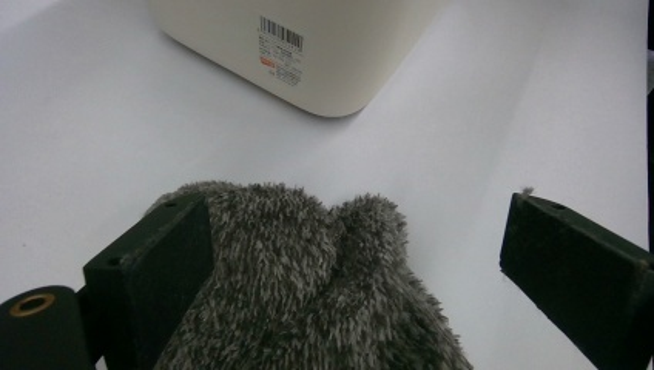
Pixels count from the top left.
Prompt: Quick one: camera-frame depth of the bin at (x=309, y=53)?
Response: Approximately 164 mm.

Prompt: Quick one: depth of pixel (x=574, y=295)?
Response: Approximately 73 mm.

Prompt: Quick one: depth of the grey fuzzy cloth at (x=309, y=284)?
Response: Approximately 134 mm.

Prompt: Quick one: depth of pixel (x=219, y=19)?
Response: Approximately 179 mm.

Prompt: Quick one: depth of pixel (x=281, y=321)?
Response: Approximately 126 mm.

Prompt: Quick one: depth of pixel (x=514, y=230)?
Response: Approximately 90 mm.

